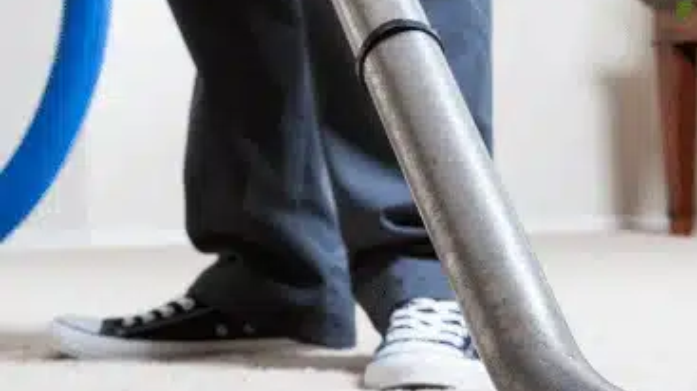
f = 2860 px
Give the depth of the black sneaker seen at 160,335 relative to the camera. Use metres.
3.05 m
